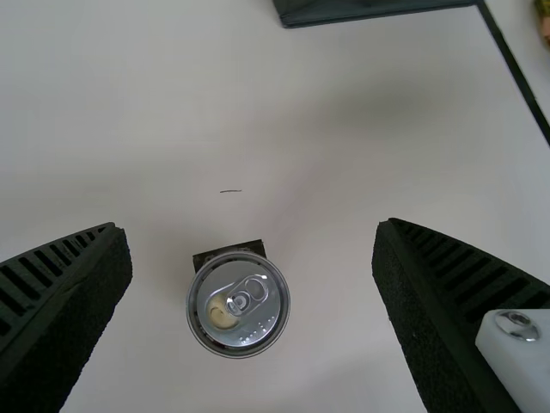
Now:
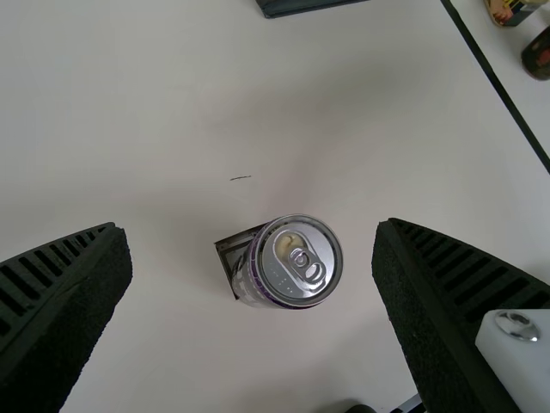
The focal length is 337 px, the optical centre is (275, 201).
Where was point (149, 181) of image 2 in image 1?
[139, 185]
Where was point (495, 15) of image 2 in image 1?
[547, 38]
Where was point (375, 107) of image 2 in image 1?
[389, 130]
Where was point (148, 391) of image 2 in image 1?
[102, 399]
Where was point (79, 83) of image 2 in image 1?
[87, 82]
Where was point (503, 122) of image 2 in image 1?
[539, 158]
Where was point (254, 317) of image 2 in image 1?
hidden
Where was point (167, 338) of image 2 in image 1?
[130, 347]
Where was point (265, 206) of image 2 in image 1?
[252, 224]
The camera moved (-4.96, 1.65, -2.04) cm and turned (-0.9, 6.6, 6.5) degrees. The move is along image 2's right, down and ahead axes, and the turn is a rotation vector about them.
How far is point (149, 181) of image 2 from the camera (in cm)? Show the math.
In image 1: (139, 185)
Lens distortion: small
Without the rotation = (139, 185) rotated by (0.9, -6.6, -6.5) degrees = (90, 197)
Disparity in x = 90 - 149 = -59 px
Pixels from centre = 90 - 275 = -185 px
Depth = (focal length · move right - pixels from centre · move ahead) / disparity = (337 · (-4.96) - (-185) · (-2.04)) / (-59) = (-1671.52 - 377.4) / (-59) = -2048.92 / (-59) = 34.7 cm
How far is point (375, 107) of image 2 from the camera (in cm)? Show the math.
In image 1: (389, 130)
Lens distortion: small
Without the rotation = (389, 130) rotated by (0.9, -6.6, -6.5) degrees = (339, 117)
Disparity in x = 339 - 375 = -36 px
Pixels from centre = 339 - 275 = 64 px
Depth = (focal length · move right - pixels from centre · move ahead) / disparity = (337 · (-4.96) - 64 · (-2.04)) / (-36) = (-1671.52 - (-130.56)) / (-36) = -1540.96 / (-36) = 42.8 cm
